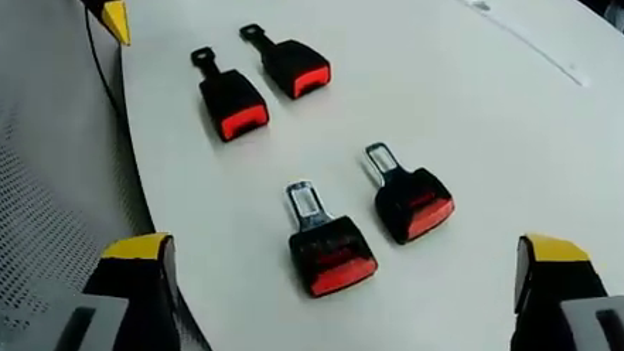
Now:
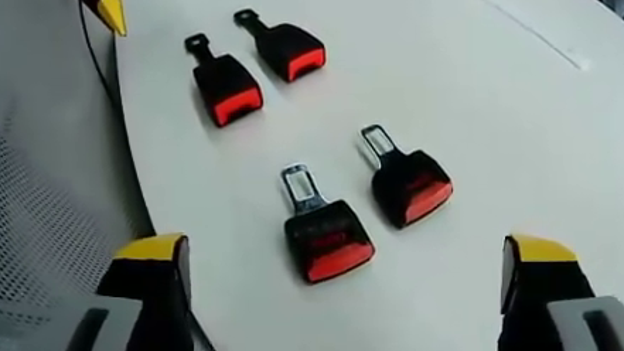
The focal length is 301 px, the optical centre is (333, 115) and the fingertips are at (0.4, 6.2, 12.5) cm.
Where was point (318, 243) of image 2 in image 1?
[322, 258]
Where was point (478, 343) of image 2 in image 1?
out of view
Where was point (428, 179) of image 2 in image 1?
[430, 196]
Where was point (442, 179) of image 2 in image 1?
[444, 196]
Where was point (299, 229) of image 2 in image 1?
[303, 245]
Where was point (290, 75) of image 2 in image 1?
[296, 92]
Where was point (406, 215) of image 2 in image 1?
[409, 232]
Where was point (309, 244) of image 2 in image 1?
[313, 259]
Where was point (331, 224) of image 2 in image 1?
[335, 239]
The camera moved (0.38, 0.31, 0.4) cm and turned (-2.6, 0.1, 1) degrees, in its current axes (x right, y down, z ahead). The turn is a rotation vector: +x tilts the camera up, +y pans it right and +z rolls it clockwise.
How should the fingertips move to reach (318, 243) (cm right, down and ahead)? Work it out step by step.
In image 1: (322, 258)
Lens distortion: small
Corrected for the turn = (322, 258) rotated by (2.6, -0.1, -1) degrees = (324, 242)
Shift in x = 324 - 318 = 6 px, too small to triangulate
Estimated depth ≈ 18.2 cm
Right of the camera ≈ -1.0 cm
Down from the camera ≈ 8.3 cm
Offset = (right, down, depth) - fingertips = (-1.0, 8.3, 18.2) - (0.4, 6.2, 12.5) = (-1.4, 2.1, 5.7) cm
Would closing now pinch that exact spot? no
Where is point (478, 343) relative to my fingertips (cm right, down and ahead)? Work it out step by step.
In image 1: out of view, so can't triangulate
Estimated depth ≈ 15.3 cm
Right of the camera ≈ 10.6 cm
Down from the camera ≈ 16.7 cm
Offset = (right, down, depth) - fingertips = (10.6, 16.7, 15.3) - (0.4, 6.2, 12.5) = (10.2, 10.5, 2.8) cm
Would closing now pinch that exact spot? no
